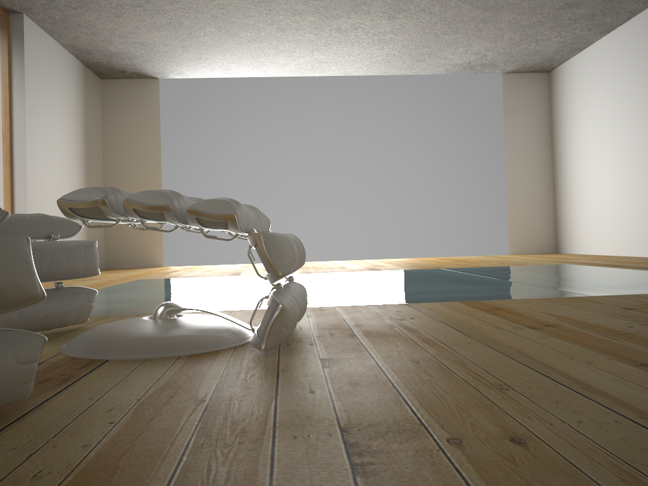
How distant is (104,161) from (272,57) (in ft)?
8.47

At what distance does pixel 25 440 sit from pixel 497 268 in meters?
4.15

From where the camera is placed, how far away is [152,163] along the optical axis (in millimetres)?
7265

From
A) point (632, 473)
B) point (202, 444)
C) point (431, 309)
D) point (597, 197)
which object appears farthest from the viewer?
point (597, 197)

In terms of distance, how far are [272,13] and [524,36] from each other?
2826 millimetres

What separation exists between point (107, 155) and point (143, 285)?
3832 mm

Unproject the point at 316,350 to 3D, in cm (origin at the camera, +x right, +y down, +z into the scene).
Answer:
(-2, 31, 140)

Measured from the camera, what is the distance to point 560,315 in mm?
1860

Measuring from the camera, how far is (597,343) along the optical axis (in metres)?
1.37

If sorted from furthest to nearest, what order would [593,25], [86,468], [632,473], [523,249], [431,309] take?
[523,249] → [593,25] → [431,309] → [86,468] → [632,473]

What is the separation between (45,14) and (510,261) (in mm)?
5044

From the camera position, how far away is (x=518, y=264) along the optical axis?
5.12 m

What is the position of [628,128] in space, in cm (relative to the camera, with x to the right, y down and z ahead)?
(319, -103, 587)

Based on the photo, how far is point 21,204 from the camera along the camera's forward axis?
5105 mm

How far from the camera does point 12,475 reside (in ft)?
2.24

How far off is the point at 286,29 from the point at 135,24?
1489 millimetres

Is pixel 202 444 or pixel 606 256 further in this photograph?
pixel 606 256

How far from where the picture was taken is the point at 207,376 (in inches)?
45.7

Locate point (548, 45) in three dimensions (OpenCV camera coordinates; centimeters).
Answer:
(261, -210, 650)

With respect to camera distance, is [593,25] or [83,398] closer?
[83,398]

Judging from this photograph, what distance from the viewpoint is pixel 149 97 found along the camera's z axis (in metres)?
7.28

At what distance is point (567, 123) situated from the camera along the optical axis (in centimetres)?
714

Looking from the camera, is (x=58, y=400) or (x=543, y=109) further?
(x=543, y=109)
